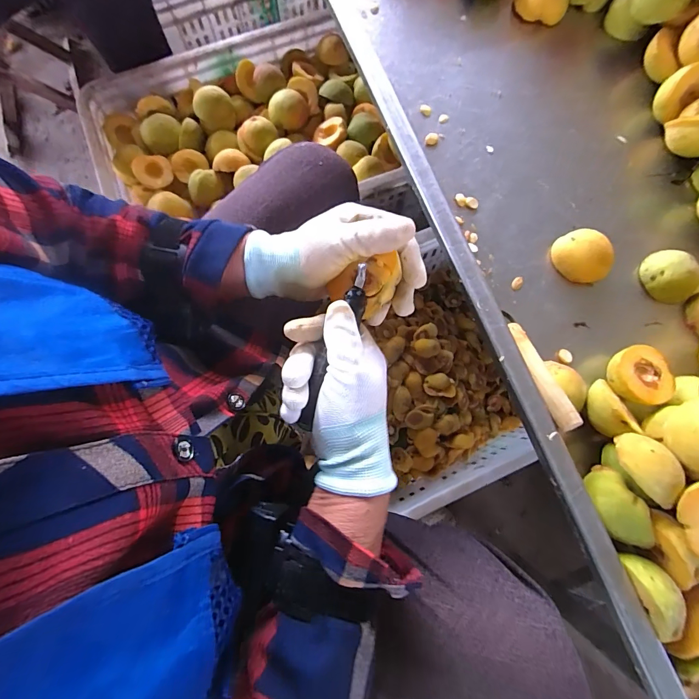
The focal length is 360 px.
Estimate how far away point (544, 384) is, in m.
0.341
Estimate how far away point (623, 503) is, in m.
0.301
